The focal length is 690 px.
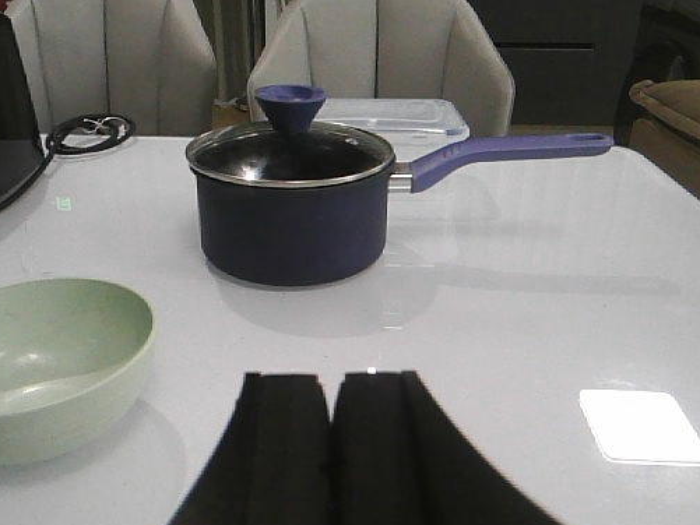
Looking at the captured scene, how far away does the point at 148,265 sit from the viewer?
1.865ft

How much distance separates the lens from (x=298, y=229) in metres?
0.511

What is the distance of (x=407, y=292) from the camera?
0.538 meters

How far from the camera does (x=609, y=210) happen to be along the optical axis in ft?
2.312

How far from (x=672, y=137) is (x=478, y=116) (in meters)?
0.546

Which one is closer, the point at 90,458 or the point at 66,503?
the point at 66,503

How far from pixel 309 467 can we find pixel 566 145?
0.518m

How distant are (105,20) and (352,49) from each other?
0.549 m

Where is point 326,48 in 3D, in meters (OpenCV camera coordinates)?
(-0.046, -0.417, 1.327)

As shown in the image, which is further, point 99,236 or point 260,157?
point 99,236

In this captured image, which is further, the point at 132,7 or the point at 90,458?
the point at 132,7

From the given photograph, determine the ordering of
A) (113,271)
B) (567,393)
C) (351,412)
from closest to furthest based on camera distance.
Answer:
(351,412) < (567,393) < (113,271)

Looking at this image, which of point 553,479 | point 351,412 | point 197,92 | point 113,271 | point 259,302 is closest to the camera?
point 351,412

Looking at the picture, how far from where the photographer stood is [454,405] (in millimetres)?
417

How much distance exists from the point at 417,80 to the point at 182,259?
88.9 centimetres

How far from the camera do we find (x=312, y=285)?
0.542 meters

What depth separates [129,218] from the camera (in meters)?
0.656

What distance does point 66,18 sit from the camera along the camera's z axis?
1441 mm

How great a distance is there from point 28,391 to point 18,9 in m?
1.276

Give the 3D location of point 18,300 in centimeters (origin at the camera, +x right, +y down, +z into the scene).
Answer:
(-20.8, 2.4, 42.6)

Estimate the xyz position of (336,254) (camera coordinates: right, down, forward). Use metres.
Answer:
(-0.011, -0.006, 0.532)

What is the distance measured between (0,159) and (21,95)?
8.4 centimetres

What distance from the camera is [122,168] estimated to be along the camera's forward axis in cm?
78.1
